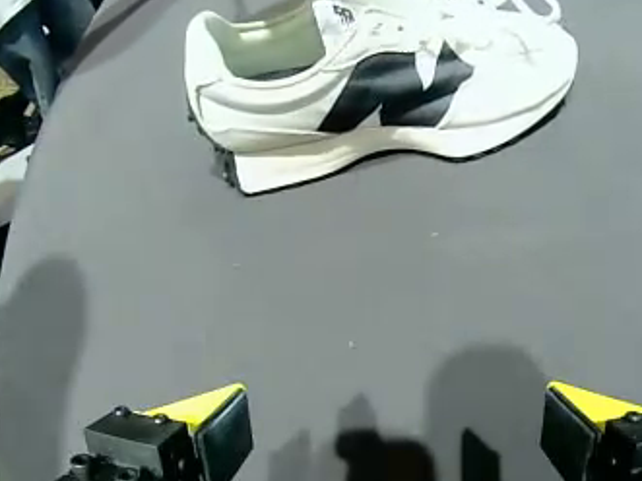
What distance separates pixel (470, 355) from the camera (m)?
0.218 m
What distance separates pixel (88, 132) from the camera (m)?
0.392 m
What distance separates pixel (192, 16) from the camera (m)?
0.457 m
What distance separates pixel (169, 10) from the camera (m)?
0.485 m
